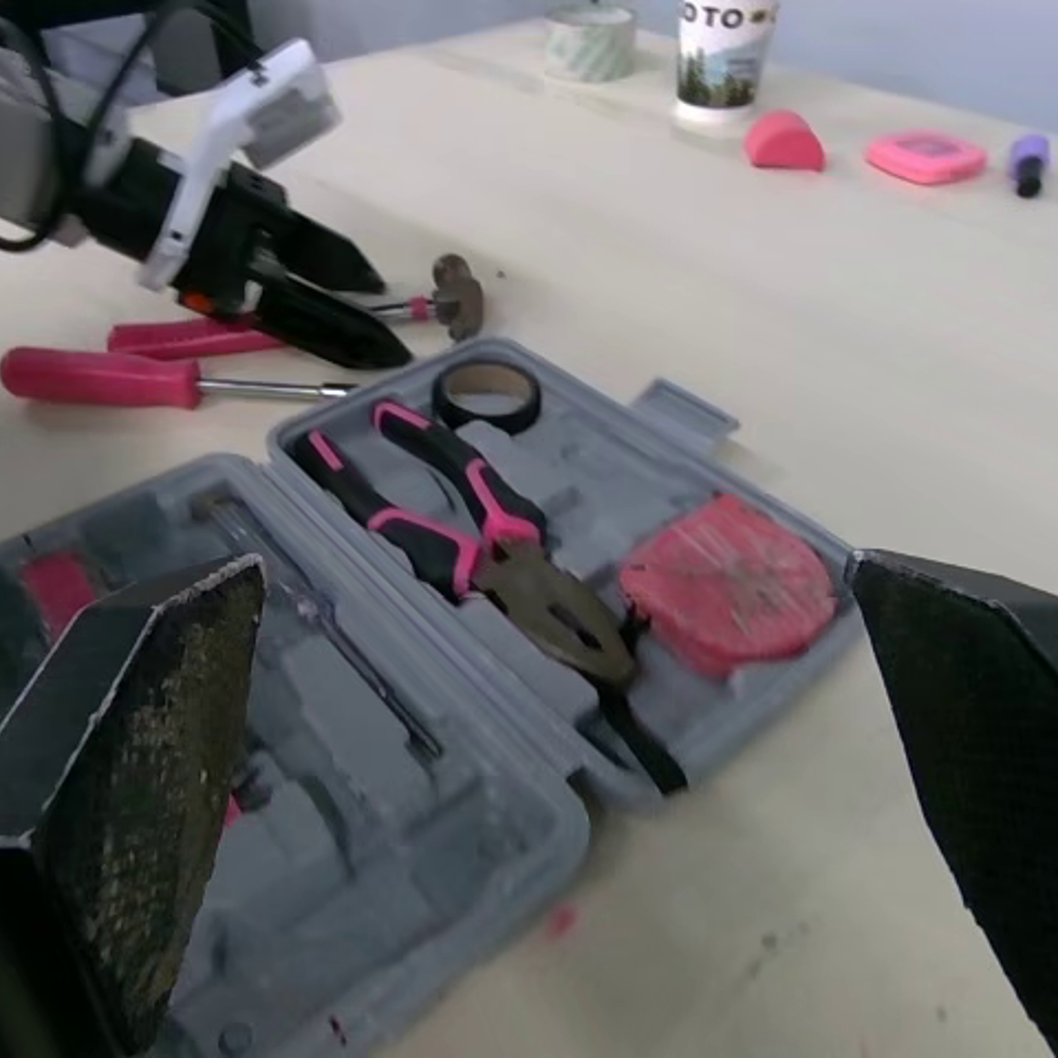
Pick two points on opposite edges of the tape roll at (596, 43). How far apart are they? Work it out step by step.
Real size ≈ 7.3 cm
Edges: (548, 41), (634, 46)
Size in the image = √((634 - 548)² + (46 - 41)²) = 86 px
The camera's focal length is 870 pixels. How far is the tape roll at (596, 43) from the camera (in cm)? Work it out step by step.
Depth = focal length × real size / size in the image = 870 × 7.3 / 86 = 73.8 cm
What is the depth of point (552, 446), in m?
0.335
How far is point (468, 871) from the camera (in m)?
0.204
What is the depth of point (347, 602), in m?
0.264
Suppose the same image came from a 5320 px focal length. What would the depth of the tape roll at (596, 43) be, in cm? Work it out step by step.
Depth = focal length × real size / size in the image = 5320 × 7.3 / 86 = 451.6 cm
